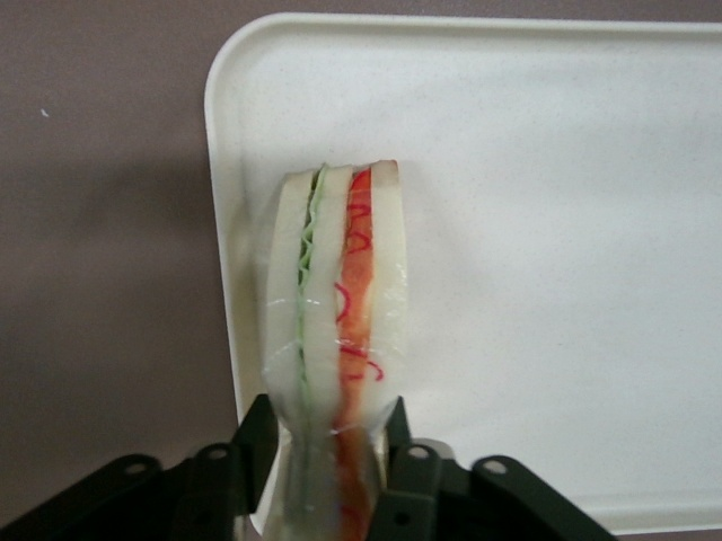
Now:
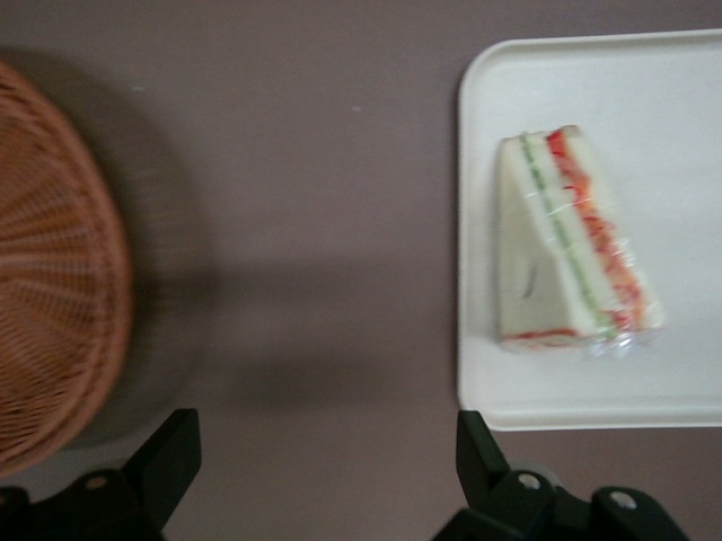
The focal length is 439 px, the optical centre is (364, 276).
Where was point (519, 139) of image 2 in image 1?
[310, 179]
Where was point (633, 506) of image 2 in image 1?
on the gripper
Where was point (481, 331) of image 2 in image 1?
hidden
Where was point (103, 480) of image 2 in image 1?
on the gripper
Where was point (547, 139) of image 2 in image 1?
[346, 185]
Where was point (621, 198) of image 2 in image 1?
[469, 265]
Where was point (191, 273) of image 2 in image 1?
out of view
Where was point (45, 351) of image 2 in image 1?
out of view
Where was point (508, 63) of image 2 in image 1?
[292, 51]
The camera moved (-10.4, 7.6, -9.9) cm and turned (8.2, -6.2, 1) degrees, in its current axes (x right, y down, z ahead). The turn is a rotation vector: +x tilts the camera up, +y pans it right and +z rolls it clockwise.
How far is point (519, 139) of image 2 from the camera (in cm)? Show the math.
In image 1: (310, 179)
Lens distortion: small
Corrected for the turn = (310, 179) rotated by (-8.2, 6.2, -1) degrees = (357, 244)
Disparity in x = 357 - 519 = -162 px
Pixels from centre = 357 - 364 = -7 px
Depth = (focal length · move right - pixels from centre · move ahead) / disparity = (439 · (-10.4) - (-7) · (-9.9)) / (-162) = (-4565.6 - 69.3) / (-162) = -4634.9 / (-162) = 28.6 cm
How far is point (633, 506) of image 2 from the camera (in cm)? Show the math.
In image 1: it moves with the camera, so can't triangulate
Estimated depth ≈ 9.2 cm
